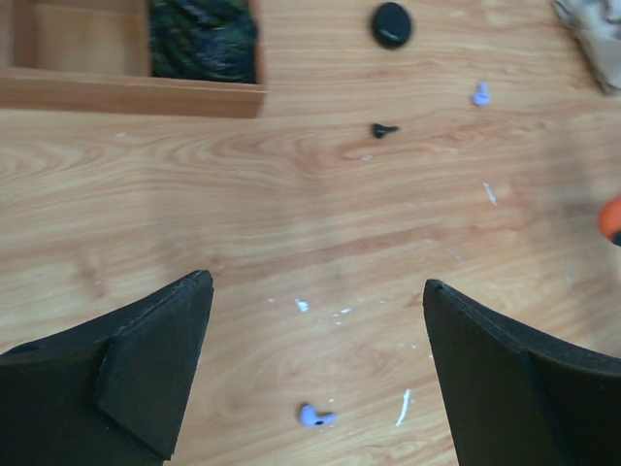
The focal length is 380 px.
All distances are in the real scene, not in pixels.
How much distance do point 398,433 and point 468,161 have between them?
29.2 cm

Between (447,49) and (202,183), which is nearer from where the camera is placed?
(202,183)

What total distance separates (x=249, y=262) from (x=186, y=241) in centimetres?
5.5

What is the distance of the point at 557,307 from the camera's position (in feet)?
1.43

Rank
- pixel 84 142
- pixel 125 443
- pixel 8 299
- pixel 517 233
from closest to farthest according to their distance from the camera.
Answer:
pixel 125 443, pixel 8 299, pixel 84 142, pixel 517 233

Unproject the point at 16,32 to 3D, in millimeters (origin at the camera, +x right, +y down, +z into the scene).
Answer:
(-208, -142, 261)

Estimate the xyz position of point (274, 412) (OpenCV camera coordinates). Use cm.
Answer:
(-3.5, 14.6, 31.3)

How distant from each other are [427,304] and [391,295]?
8.98 inches

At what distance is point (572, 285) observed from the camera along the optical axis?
0.45 m

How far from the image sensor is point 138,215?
0.990 ft

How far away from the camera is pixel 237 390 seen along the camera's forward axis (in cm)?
30.6

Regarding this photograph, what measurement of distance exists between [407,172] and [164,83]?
241mm

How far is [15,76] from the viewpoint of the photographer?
9.66 inches

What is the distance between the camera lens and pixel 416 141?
404mm

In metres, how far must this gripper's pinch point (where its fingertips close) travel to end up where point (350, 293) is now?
0.21

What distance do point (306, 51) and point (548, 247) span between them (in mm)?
353

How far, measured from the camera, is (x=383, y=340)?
14.00 inches

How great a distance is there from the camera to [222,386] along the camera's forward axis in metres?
0.30

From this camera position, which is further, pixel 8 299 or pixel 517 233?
pixel 517 233

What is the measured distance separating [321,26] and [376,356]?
33.3 cm

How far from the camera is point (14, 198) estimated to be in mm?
275

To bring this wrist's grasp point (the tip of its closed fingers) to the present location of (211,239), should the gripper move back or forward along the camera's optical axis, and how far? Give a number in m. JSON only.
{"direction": "forward", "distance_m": 0.168}

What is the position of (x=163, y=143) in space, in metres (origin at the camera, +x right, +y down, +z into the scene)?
(-0.128, -0.078, 0.317)

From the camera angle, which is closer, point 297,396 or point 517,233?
point 297,396

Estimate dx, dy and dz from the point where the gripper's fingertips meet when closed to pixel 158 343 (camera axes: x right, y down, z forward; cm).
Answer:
(-4.2, 1.1, -4.7)

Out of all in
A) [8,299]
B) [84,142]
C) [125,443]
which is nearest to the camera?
[125,443]

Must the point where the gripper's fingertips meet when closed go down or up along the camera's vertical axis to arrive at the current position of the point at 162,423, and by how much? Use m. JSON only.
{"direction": "down", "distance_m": 0.034}
